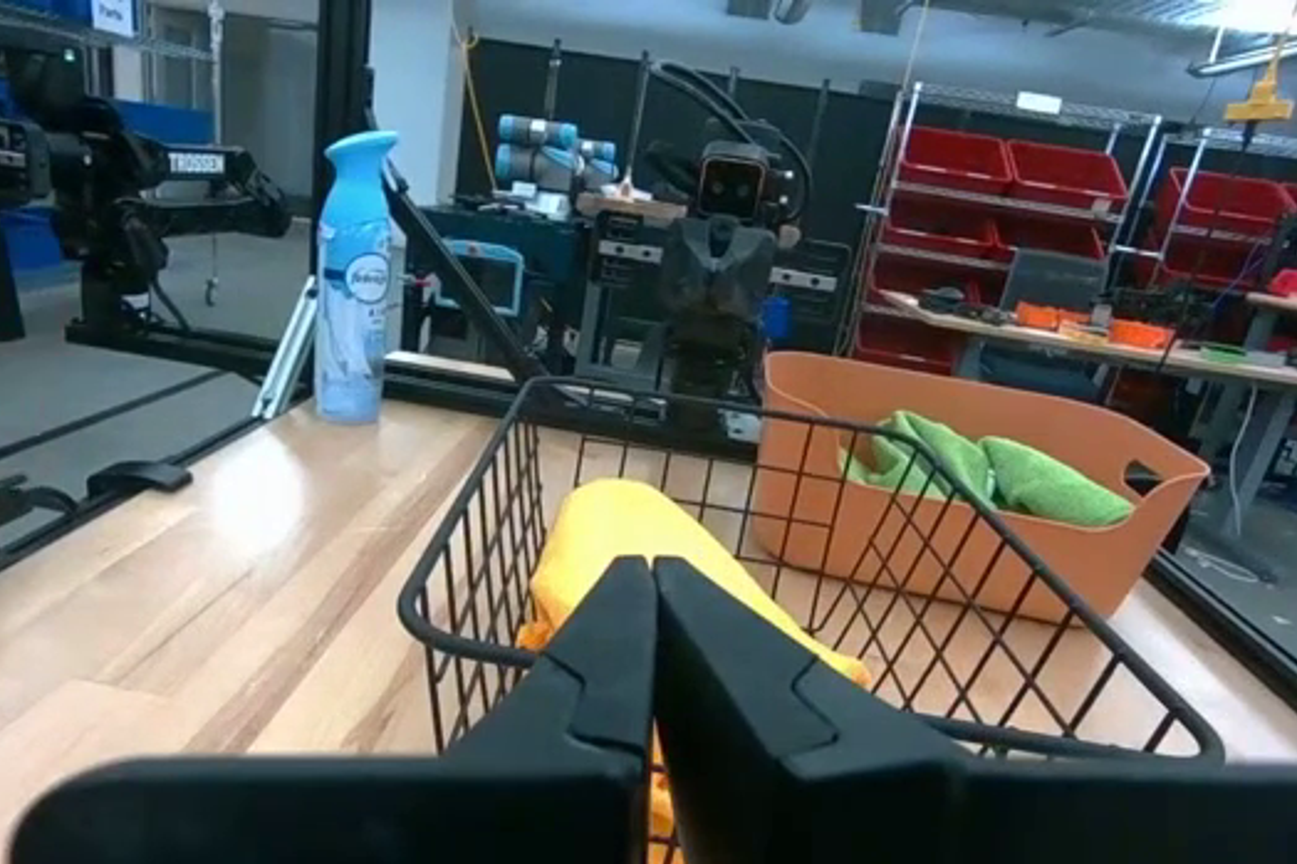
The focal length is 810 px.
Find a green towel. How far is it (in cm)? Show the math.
Position in the image: (1045, 486)
Edges: (990, 462), (1114, 524)
Size in pixels = √((1114 − 990)² + (524 − 462)²) = 139 px
Physical size ≈ 8.7 cm
Depth = focal length × physical size / size in pixels = 810 × 8.7 / 139 = 50.7 cm
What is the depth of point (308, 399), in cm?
73.1
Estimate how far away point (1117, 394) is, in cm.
355.0
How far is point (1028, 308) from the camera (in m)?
2.87
